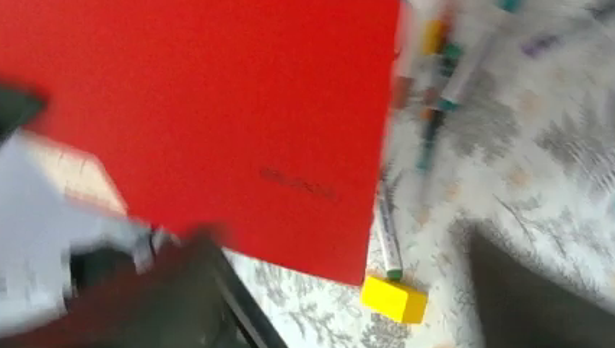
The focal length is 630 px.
The spot at pixel (523,71) sits 48.2cm from the camera.
The distance from the camera to the spot at pixel (70,10) is 24.8cm.
Measured from the camera, the spot at pixel (423,175) is 54.0cm away.
From the viewpoint of this photo, the spot at pixel (526,285) is 12.6cm away.
The distance between the lens and the spot at pixel (481,145) is 50.0cm.
The range from the camera to the spot at pixel (175,176) is 35.4cm.
distance from the spot at pixel (481,145) to the spot at pixel (526,285) is roughly 38.8cm
